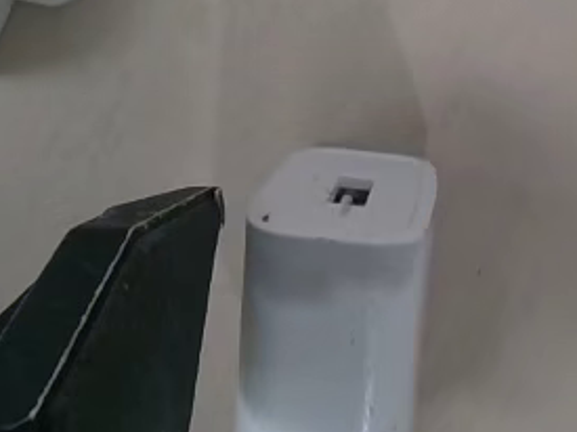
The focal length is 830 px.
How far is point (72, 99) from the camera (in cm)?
13.0
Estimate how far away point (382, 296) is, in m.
0.099
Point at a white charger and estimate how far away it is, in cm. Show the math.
Position in the image: (340, 217)
Edges: (241, 338), (419, 351)
Span in the image = sqrt((419 - 241)**2 + (351 - 338)**2) = 178 px
True span ~ 2.2 cm
Distance from the camera = focal length * true span / span in the image = 830 * 2.2 / 178 = 10.3 cm
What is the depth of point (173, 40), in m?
0.128
